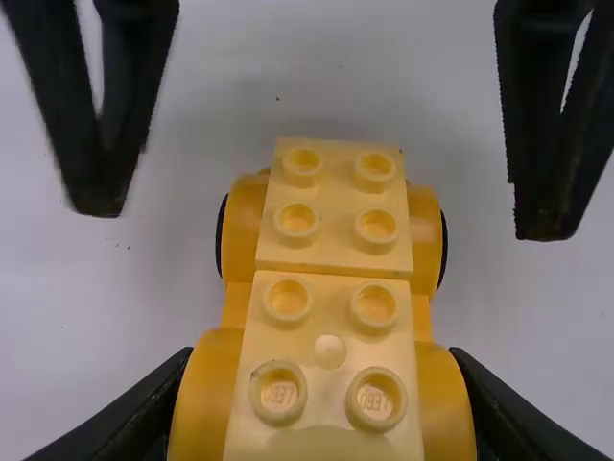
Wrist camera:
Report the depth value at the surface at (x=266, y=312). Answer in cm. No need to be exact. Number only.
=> 7
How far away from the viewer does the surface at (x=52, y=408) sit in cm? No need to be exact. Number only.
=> 10
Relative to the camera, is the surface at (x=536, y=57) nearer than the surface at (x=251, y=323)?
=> no
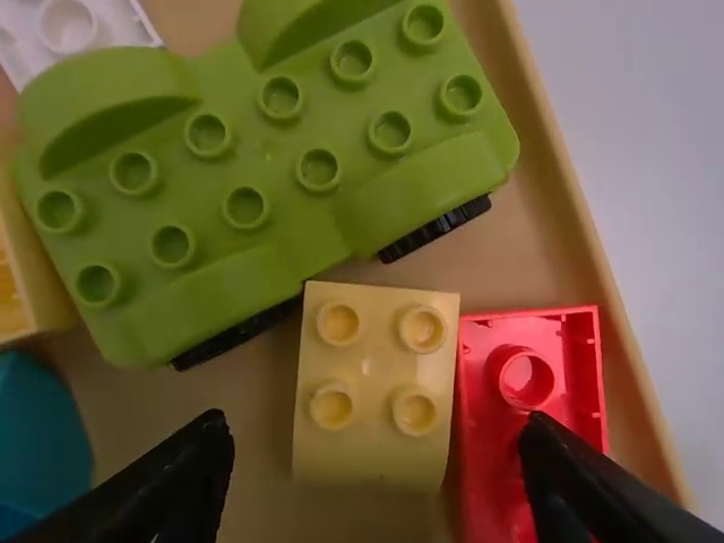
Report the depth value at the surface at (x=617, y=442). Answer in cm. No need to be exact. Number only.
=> 11
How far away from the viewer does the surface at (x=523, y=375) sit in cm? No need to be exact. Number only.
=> 10
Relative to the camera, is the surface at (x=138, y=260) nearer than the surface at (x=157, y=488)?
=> no
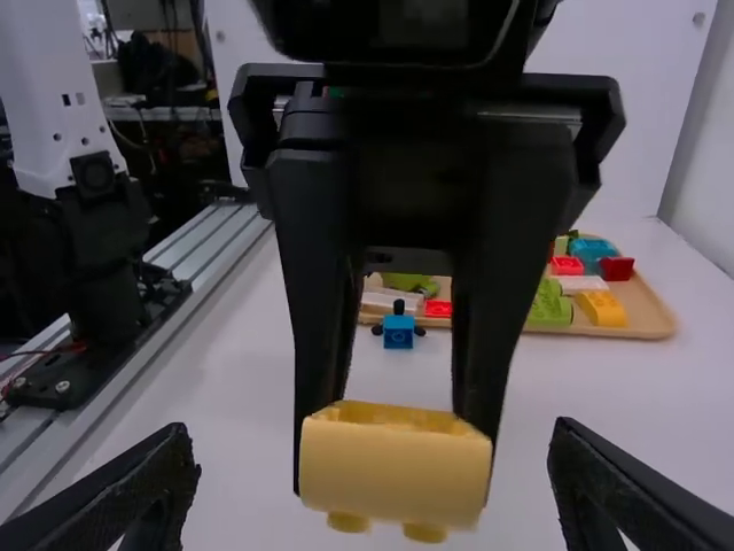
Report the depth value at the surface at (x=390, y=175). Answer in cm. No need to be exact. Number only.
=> 11
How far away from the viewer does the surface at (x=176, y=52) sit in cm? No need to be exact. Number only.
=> 162
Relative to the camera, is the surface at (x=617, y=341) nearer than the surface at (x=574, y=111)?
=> no
